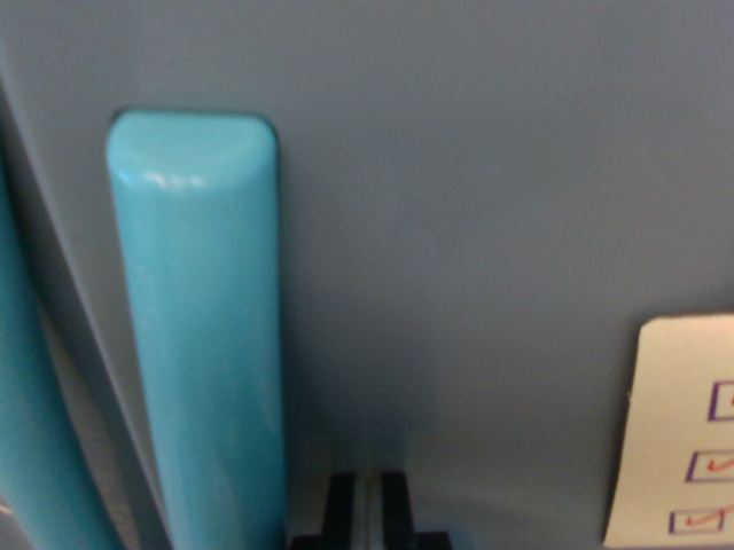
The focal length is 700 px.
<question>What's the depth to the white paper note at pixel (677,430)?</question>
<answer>The camera is separated from the white paper note at pixel (677,430) by 5.4 inches.</answer>
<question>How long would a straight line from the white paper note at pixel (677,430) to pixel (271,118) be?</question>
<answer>The vector from the white paper note at pixel (677,430) to pixel (271,118) has a length of 3.8 inches.</answer>
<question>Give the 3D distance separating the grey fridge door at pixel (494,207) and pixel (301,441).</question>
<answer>Pixel (301,441) lies at a distance from the grey fridge door at pixel (494,207) of about 2.6 inches.</answer>
